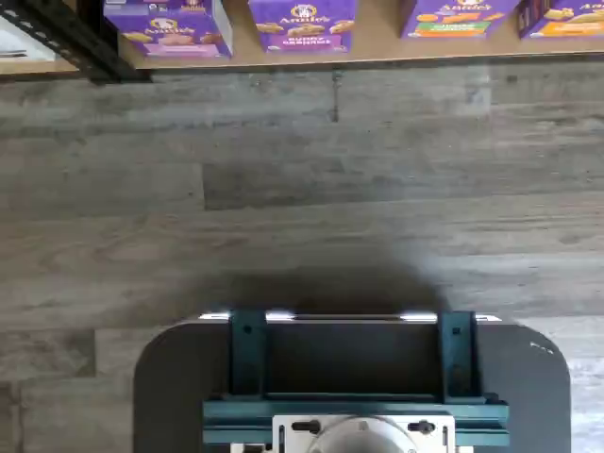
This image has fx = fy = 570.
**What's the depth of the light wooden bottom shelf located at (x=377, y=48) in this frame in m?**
Along the camera's viewing axis, the light wooden bottom shelf located at (x=377, y=48) is 0.918 m out.

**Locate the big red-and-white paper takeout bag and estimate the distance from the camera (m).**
I can't see the big red-and-white paper takeout bag here.

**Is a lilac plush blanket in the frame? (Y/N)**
N.

